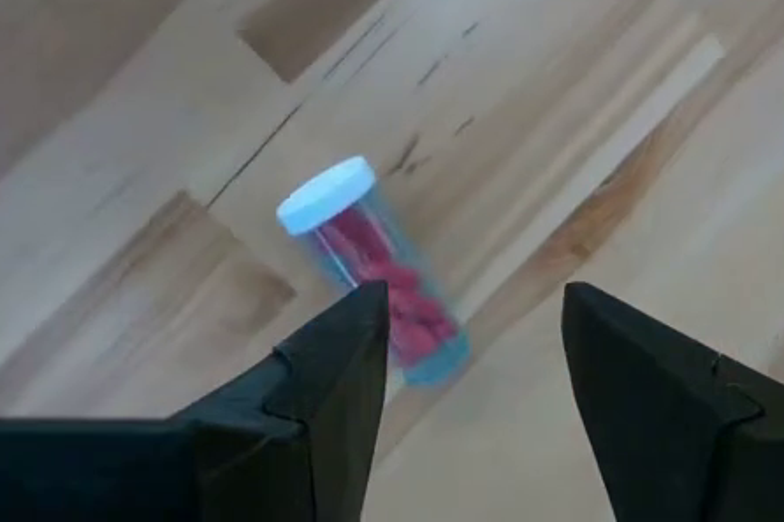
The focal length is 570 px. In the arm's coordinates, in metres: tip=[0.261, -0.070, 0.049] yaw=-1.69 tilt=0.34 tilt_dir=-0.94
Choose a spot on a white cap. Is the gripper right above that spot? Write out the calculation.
White cap: pixel (343, 185)
Where the gripper would land: (421, 253)
Offset right in the image ~ -0.023 m
Offset up in the image ~ 0.020 m
Image right, in the arm's axes = (cos(yaw), sin(yaw)) = (cos(-1.69), sin(-1.69)) = (-0.119, -0.993)
Image up, in the arm's axes = (-sin(yaw), cos(yaw)) = (0.993, -0.119)
Move = offset right * image right + offset up * image up = -0.023 * (-0.119, -0.993) + 0.020 * (0.993, -0.119) = (0.023, 0.020) m
New position = tip + move = (0.261, -0.070) + (0.023, 0.020) = (0.284, -0.050) m
Length of the move = sqrt(0.023**2 + 0.020**2) = 0.030 m
Lined up (within 0.02 m)? 0.030 >= 0.02, so no
